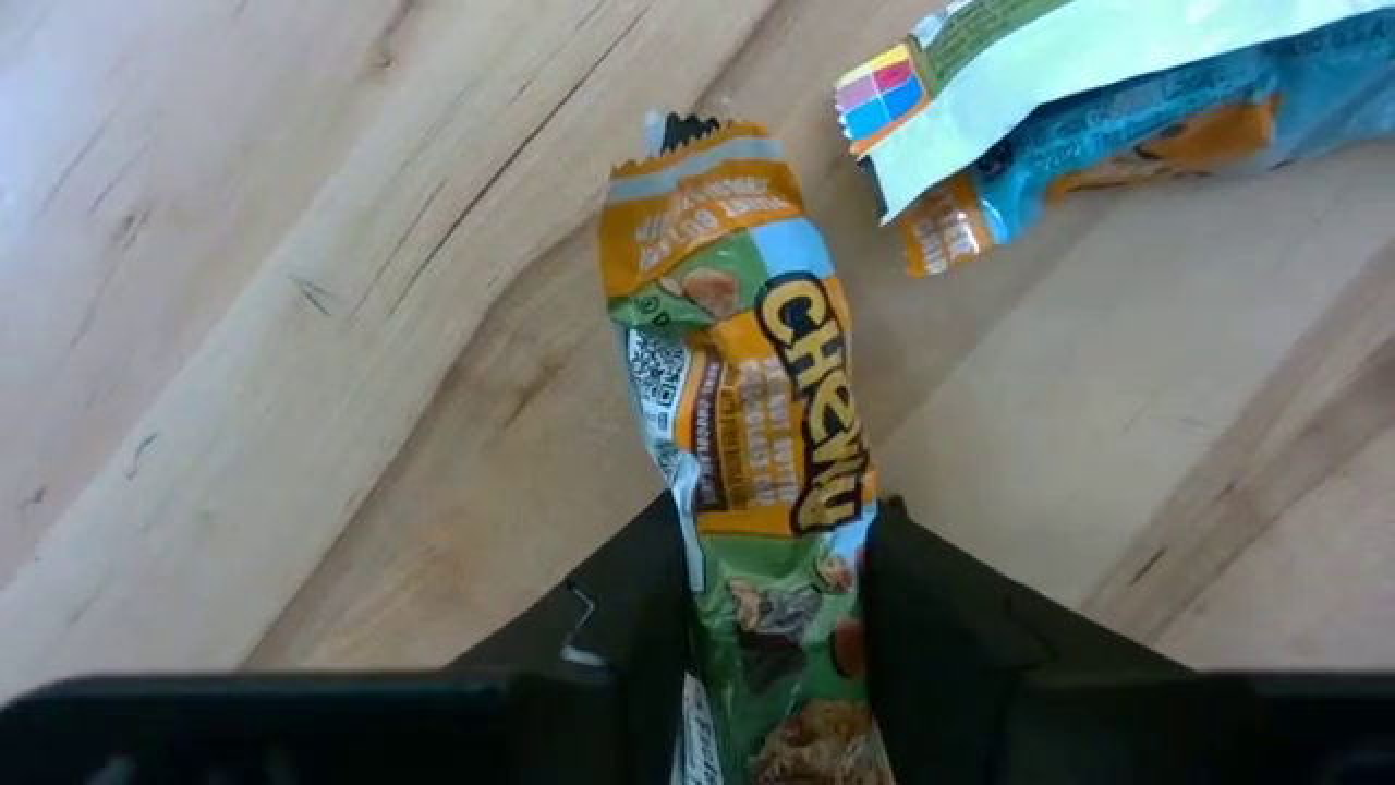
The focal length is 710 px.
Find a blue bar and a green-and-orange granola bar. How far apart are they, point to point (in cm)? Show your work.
Blue bar: at (1134, 99), depth ≈ 7.7 cm
Green-and-orange granola bar: at (750, 437), depth ≈ 8.0 cm
Gap across the image ≈ 5.6 cm
Depth gap = 8.0 - 7.7 = 0.3 cm
Distance = √(gap across the image² + depth gap²) = √(5.6² + 0.3²) = 5.6 cm
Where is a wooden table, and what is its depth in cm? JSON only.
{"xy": [328, 260], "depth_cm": 10.1}
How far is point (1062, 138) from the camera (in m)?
0.08
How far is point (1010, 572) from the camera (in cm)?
10.7
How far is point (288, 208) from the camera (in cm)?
9.9
